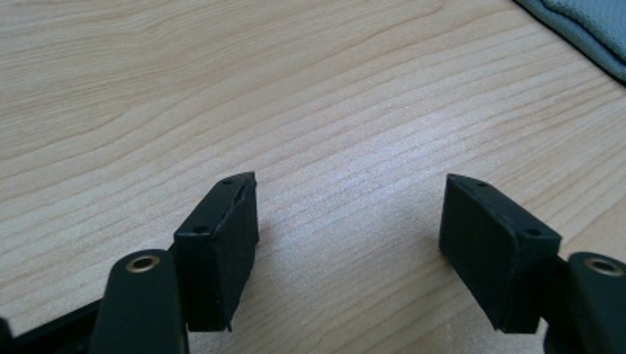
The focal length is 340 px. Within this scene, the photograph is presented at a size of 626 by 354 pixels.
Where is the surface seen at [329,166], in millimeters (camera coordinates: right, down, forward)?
(6, -4, 122)

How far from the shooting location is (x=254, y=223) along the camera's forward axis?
0.295 ft

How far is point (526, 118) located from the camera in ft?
0.44

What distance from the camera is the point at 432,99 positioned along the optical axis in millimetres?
139

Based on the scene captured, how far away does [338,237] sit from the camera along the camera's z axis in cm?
10.8

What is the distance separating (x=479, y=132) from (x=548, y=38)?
7.4 centimetres

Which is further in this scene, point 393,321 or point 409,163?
point 409,163

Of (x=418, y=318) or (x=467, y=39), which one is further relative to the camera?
(x=467, y=39)

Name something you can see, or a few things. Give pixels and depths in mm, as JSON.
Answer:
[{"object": "cloth", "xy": [604, 30], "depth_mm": 153}]

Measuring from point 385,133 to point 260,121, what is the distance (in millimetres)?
49

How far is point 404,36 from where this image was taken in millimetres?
159

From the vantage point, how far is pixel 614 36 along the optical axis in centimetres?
15.1

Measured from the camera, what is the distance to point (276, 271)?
0.10 meters

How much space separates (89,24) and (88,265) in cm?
12.4

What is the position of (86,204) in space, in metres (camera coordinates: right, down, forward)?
(-0.076, 0.009, 0.114)

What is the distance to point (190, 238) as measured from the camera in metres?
0.06

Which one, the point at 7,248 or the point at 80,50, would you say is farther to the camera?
the point at 80,50

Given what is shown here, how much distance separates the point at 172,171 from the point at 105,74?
0.06 meters
